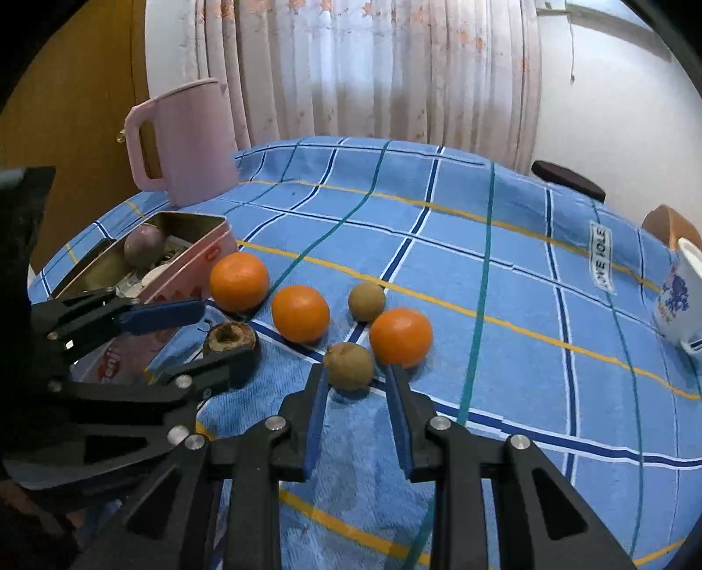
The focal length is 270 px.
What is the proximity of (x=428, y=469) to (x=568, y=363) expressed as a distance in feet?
0.508

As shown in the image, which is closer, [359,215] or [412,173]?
[359,215]

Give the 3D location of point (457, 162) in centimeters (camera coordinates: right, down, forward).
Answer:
(13.4, -18.2, 29.7)

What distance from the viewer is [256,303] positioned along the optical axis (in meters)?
0.186

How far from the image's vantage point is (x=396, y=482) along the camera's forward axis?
106mm

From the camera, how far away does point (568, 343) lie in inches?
6.08

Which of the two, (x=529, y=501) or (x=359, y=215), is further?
(x=359, y=215)

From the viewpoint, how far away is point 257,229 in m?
0.281

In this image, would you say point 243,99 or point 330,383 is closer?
point 330,383

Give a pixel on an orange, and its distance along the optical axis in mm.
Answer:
(401, 336), 140 mm

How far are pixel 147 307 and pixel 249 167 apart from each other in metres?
0.421

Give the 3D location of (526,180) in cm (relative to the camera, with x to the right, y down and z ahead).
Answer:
(21.5, -15.1, 26.0)

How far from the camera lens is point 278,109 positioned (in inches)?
32.76

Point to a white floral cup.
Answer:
(680, 302)

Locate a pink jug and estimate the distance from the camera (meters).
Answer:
(184, 144), 0.313 meters

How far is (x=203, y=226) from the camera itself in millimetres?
233

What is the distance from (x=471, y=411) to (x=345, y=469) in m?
0.075

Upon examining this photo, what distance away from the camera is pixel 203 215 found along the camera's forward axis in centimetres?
22.2

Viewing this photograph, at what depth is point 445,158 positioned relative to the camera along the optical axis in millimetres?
305

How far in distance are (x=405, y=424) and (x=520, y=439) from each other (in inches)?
1.47
